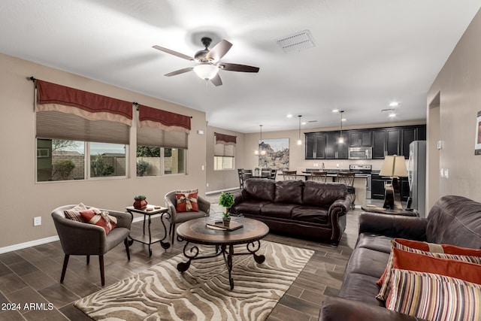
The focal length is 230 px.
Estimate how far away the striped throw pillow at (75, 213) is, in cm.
248.0
